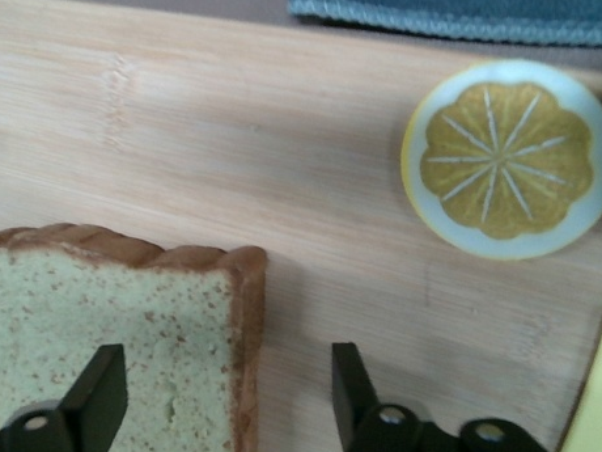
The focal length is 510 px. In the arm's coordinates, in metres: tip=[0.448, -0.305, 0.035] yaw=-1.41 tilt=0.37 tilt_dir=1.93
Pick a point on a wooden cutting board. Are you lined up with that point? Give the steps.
Wooden cutting board: pixel (161, 129)
Going straight down, the gripper lands at: (242, 345)
Offset right in the image: about -0.037 m
Offset up in the image: about 0.073 m
Image right, in the arm's axes = (cos(yaw), sin(yaw)) = (cos(-1.41), sin(-1.41)) = (0.160, -0.987)
Image up, in the arm's axes = (-sin(yaw), cos(yaw)) = (0.987, 0.160)
Move = offset right * image right + offset up * image up = -0.037 * (0.160, -0.987) + 0.073 * (0.987, 0.160) = (0.066, 0.048) m
Goal = tip + move = (0.448, -0.305) + (0.066, 0.048) = (0.514, -0.257) m
Distance to move = sqrt(0.066^2 + 0.048^2) = 0.082 m
Lined up (within 0.02 m)? 0.082 >= 0.02, so no
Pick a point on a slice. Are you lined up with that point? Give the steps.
Slice: pixel (39, 296)
Going straight down, the gripper lands at: (242, 345)
Offset right in the image: about -0.086 m
Offset up in the image: about 0.007 m
Image right, in the arm's axes = (cos(yaw), sin(yaw)) = (cos(-1.41), sin(-1.41)) = (0.160, -0.987)
Image up, in the arm's axes = (-sin(yaw), cos(yaw)) = (0.987, 0.160)
Move = offset right * image right + offset up * image up = -0.086 * (0.160, -0.987) + 0.007 * (0.987, 0.160) = (-0.007, 0.086) m
Goal = tip + move = (0.448, -0.305) + (-0.007, 0.086) = (0.441, -0.219) m
Distance to move = sqrt((-0.007)^2 + 0.086^2) = 0.086 m
Lined up (within 0.02 m)? 0.086 >= 0.02, so no
